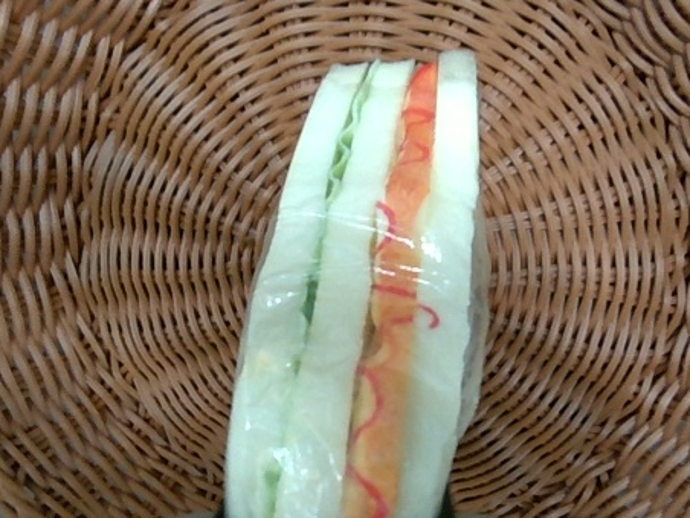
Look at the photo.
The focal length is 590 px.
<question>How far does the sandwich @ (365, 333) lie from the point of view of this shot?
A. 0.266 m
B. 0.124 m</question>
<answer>B</answer>
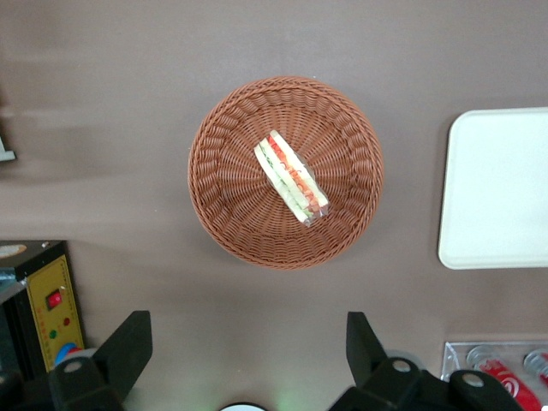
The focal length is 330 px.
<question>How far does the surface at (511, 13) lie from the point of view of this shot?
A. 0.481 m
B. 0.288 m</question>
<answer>A</answer>
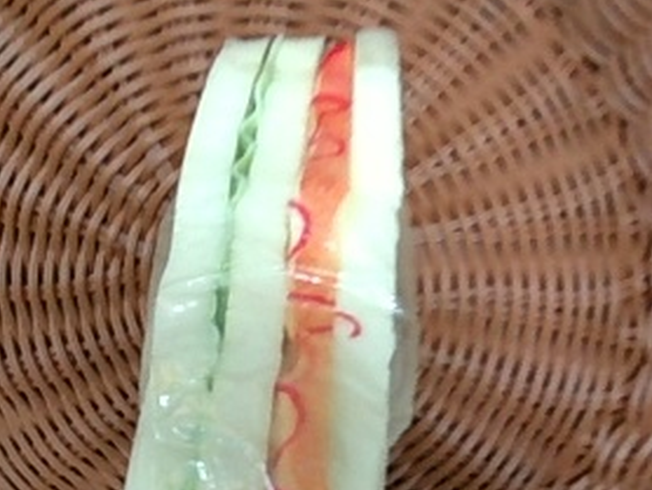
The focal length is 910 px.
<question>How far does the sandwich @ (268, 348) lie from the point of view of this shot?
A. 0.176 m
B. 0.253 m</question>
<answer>A</answer>
